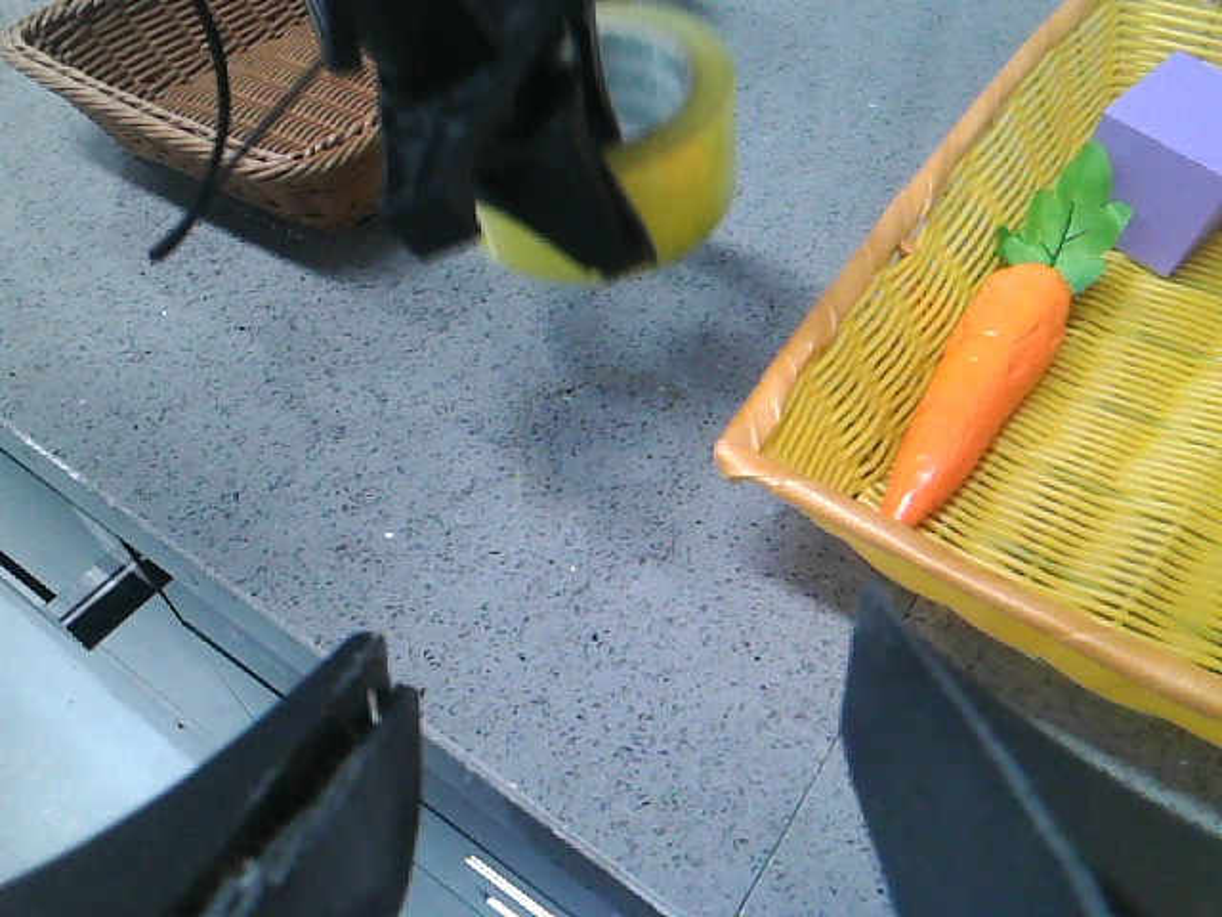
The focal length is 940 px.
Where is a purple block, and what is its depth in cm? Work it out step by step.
Pixel: (1165, 134)
Edges: (1158, 67), (1158, 272)
Span in pixels = 272 - 67 = 205 px
Actual span: about 8.8 cm
Distance = focal length * actual span / span in pixels = 940 * 8.8 / 205 = 40.4 cm
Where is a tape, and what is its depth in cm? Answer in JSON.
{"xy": [678, 144], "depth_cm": 30.9}
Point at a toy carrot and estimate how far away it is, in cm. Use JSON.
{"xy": [974, 383], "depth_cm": 35.3}
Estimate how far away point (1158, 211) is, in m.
0.41
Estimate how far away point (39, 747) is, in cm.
114.4
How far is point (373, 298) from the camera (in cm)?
45.3
